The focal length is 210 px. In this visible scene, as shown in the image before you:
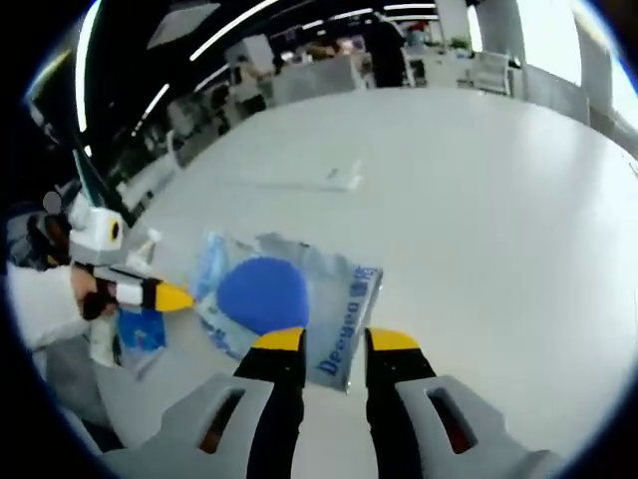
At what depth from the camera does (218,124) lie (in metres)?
3.634

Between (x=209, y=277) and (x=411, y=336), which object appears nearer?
(x=411, y=336)

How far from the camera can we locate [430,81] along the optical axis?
188.0 centimetres

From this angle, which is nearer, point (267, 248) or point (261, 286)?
point (261, 286)

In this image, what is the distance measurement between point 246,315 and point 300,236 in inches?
4.09

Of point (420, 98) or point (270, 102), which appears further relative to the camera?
point (270, 102)

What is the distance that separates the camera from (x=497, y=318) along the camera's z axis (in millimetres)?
116

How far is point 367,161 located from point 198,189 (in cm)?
40.6

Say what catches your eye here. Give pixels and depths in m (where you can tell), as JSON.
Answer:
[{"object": "bag", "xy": [349, 289], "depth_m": 0.159}, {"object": "blue packet", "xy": [140, 334]}, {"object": "strip", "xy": [355, 181], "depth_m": 0.270}]

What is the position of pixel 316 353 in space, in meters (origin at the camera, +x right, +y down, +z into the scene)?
(-0.010, 0.085, 0.135)

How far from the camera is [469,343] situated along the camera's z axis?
0.114m

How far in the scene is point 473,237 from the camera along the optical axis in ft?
0.555

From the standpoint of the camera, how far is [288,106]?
77.0cm

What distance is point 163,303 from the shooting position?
17.0cm

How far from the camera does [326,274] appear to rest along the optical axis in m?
0.175

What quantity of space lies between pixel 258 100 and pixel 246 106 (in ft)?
0.899

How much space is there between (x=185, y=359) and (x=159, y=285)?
0.087m

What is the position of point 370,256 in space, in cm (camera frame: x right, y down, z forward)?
(3.7, 2.0, 19.0)
